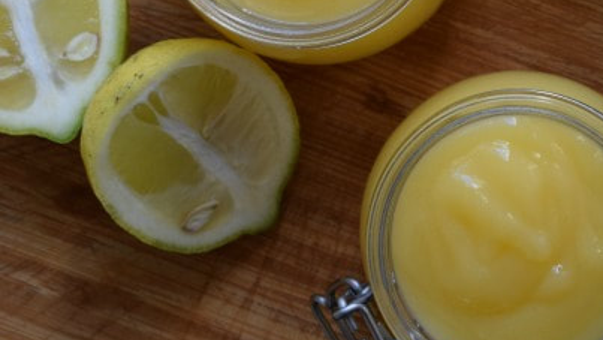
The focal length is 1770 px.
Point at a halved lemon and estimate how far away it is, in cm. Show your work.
Location: (190, 144)
Edge pixels: (92, 186), (292, 101)
Size in pixels = sqrt((292 - 92)^2 + (186 - 101)^2) = 217 px
Actual size ≈ 6.1 cm
Depth = focal length * actual size / size in pixels = 1770 * 6.1 / 217 = 49.8 cm
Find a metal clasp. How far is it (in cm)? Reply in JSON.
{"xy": [355, 328], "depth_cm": 49.7}
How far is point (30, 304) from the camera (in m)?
0.504
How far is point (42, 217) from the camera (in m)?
0.508
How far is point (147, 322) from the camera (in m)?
0.505
